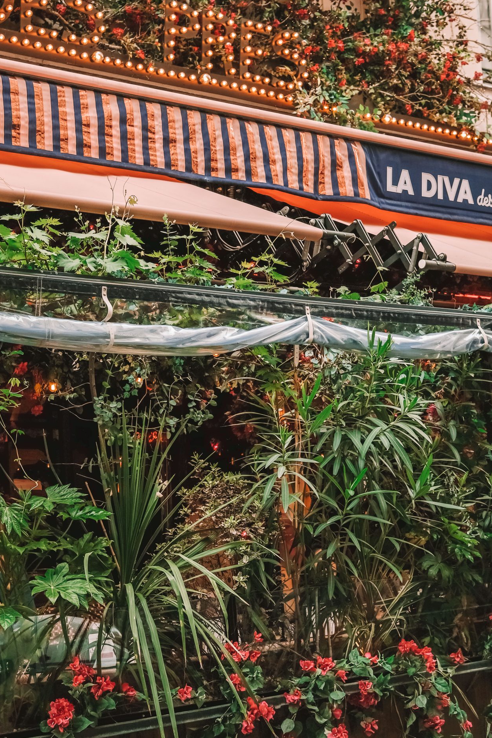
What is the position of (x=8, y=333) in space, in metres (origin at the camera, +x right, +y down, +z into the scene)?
(-0.93, -0.14, 3.77)

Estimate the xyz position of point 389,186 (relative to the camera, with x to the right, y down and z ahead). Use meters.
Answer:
(1.22, -1.55, 8.25)

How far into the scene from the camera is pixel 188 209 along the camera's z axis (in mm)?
6322

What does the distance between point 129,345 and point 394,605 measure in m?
1.88

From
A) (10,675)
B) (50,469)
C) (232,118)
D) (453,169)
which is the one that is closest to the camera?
(10,675)

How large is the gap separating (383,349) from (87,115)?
3126mm

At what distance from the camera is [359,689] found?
451cm

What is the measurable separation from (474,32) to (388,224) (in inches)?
165

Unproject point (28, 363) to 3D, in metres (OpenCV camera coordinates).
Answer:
(-0.97, -0.03, 4.31)

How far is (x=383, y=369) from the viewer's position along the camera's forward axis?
4719 millimetres

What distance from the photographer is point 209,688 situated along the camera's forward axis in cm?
421

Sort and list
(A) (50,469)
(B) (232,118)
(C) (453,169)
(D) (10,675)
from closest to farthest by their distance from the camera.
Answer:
(D) (10,675)
(A) (50,469)
(B) (232,118)
(C) (453,169)

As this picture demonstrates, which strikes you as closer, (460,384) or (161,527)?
(161,527)

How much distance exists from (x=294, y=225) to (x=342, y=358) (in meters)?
2.05

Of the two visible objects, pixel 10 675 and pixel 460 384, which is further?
pixel 460 384

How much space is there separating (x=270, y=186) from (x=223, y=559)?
382cm

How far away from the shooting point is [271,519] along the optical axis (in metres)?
4.45

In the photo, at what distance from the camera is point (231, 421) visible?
489 cm

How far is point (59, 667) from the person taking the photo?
12.7 ft

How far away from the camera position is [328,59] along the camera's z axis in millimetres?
9114

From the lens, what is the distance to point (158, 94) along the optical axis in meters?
6.94

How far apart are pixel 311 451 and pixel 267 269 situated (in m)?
0.93

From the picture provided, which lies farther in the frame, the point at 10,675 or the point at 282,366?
the point at 282,366
